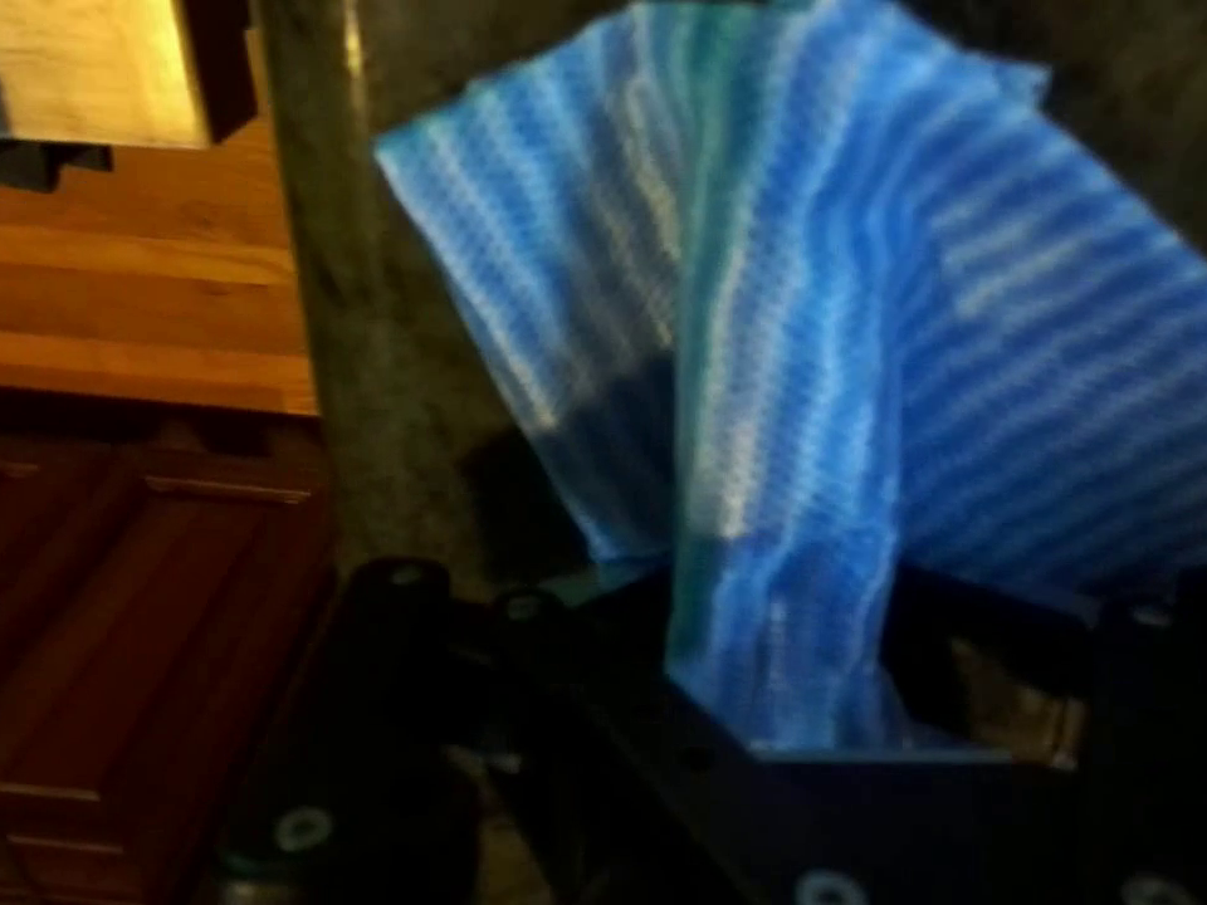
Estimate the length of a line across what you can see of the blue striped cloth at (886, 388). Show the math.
Actual size ≈ 8.6 cm
Endpoints: (592, 554), (1168, 230)
Size in pixels = √((1168 - 592)² + (554 - 230)²) = 661 px
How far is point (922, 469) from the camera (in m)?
0.125
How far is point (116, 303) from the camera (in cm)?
128.4
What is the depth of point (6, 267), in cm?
126.3
